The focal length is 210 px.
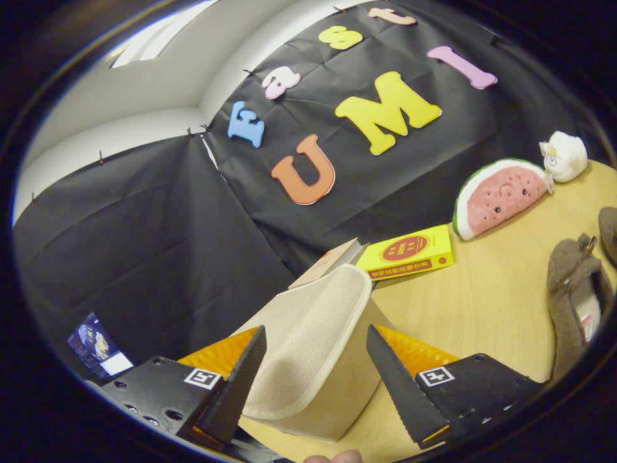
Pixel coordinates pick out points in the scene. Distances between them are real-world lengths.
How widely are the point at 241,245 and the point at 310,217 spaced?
1.407 feet

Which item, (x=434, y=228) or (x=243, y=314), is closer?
(x=434, y=228)

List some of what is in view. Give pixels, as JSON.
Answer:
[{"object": "beige storage box lid", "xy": [316, 347]}]

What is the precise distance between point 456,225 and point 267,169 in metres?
0.946

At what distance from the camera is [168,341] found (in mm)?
689

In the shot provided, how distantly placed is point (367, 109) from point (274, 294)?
112.8cm

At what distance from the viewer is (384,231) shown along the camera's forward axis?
2.717 ft

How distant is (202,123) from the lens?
1432 millimetres

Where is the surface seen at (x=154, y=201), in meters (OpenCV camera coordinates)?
(-0.873, -0.196, 0.913)

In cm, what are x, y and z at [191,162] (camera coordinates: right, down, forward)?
(-78.0, -52.1, 113.2)

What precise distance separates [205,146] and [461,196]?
152.2cm

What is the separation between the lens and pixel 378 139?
701 mm

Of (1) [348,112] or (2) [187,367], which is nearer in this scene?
(2) [187,367]

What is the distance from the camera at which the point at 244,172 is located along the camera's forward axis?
115.6 centimetres

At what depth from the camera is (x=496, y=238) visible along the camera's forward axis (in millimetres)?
325

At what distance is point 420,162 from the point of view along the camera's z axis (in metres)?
0.647

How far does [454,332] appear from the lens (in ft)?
0.688

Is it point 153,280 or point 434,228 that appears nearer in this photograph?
point 434,228
